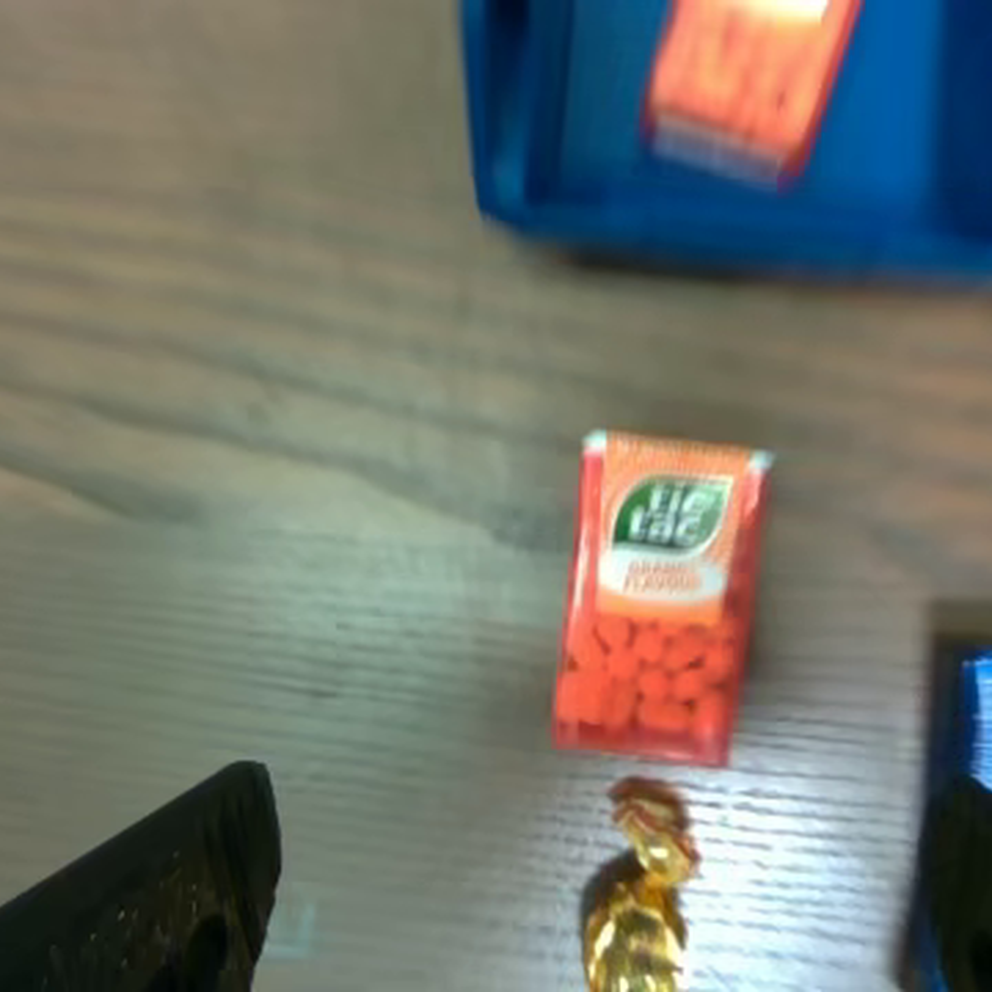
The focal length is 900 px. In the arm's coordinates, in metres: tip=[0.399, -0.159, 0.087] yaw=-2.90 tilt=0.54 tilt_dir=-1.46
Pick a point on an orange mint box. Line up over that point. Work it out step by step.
Orange mint box: pixel (659, 599)
Going straight down, the gripper lands at: (576, 708)
Gap right in the picture ≈ 0.017 m
Gap up in the picture ≈ 0.022 m
Picture right, in the arm's axes = (cos(yaw), sin(yaw)) = (cos(-2.90), sin(-2.90)) = (-0.971, -0.239)
Picture up, in the arm's axes = (-sin(yaw), cos(yaw)) = (0.239, -0.971)
Move = gap right · picture right + gap up · picture up = 0.017 · (-0.971, -0.239) + 0.022 · (0.239, -0.971) = (-0.011, -0.025) m
New position = tip + move = (0.399, -0.159) + (-0.011, -0.025) = (0.388, -0.184) m
Length of the move = √((-0.011)² + (-0.025)²) = 0.027 m
Lined up before moving (within 0.02 m)? 0.027 ≥ 0.02, so no
